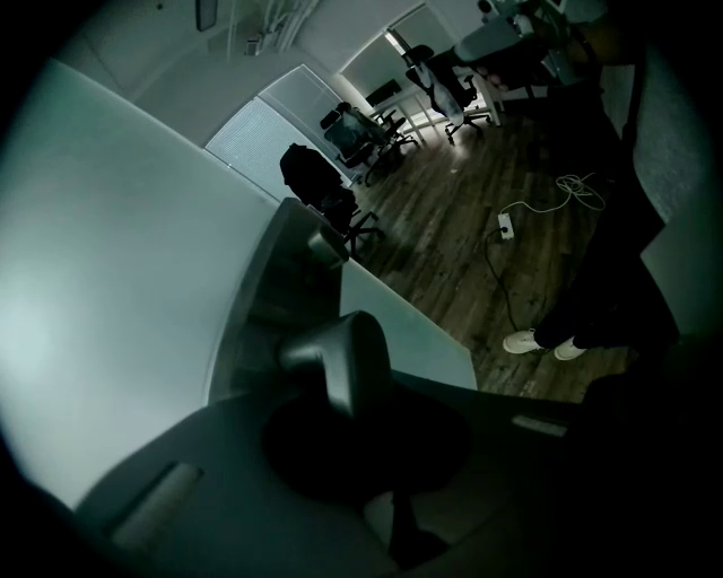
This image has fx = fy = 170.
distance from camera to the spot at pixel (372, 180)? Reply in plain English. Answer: From the lens, the spot at pixel (372, 180) is about 8.4ft away.
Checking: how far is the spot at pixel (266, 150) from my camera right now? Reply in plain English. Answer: In this image, the depth of the spot at pixel (266, 150) is roughly 6.7ft.
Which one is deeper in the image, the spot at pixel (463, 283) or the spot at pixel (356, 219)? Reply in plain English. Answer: In this photo, of the spot at pixel (356, 219) and the spot at pixel (463, 283), the more distant one is the spot at pixel (356, 219).
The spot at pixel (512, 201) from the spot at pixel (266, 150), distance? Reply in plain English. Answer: The straight-line distance between the spot at pixel (512, 201) and the spot at pixel (266, 150) is 10.5ft.
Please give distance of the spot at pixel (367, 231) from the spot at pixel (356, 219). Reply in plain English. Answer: Straight-line distance, the spot at pixel (367, 231) to the spot at pixel (356, 219): 1.9ft.
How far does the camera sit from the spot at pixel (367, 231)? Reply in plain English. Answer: Along the camera's viewing axis, the spot at pixel (367, 231) is 5.8ft out.
